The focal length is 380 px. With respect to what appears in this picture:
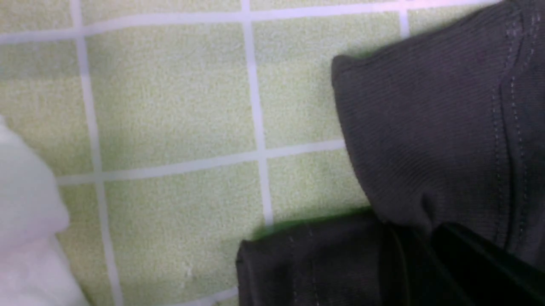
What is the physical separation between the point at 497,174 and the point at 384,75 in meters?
0.050

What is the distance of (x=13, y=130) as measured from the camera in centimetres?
9.8

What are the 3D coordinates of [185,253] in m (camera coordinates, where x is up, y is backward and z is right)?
(-0.027, -0.108, -0.025)

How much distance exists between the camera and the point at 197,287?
0.109m

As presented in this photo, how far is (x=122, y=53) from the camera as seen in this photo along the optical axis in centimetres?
10.0

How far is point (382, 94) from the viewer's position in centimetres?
11.3

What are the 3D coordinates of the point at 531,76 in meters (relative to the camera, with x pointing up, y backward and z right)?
(0.025, -0.121, 0.081)

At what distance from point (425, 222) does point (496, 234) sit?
0.026 meters

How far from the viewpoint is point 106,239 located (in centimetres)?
10.4

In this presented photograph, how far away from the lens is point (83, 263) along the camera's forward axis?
0.104m

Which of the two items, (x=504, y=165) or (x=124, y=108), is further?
(x=504, y=165)

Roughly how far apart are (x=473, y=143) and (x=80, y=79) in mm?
115

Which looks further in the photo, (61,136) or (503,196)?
(503,196)

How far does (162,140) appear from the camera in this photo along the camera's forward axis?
0.104 meters

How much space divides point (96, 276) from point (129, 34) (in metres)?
0.065

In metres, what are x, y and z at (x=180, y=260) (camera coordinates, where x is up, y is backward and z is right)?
(-0.029, -0.108, -0.026)

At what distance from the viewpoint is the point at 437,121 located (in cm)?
11.9

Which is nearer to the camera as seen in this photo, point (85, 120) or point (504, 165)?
point (85, 120)

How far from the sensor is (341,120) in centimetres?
11.2

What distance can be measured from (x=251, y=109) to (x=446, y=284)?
0.065m

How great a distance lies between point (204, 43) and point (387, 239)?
0.076 metres
